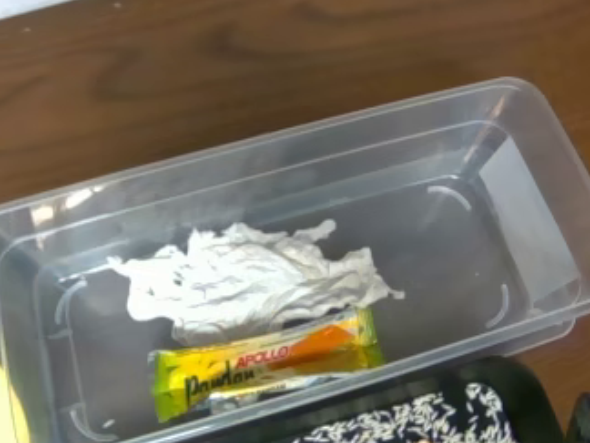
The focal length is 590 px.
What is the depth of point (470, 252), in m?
0.394
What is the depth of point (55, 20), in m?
0.470
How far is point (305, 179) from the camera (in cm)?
36.5
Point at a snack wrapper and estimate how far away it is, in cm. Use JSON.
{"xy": [268, 363], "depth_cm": 34.4}
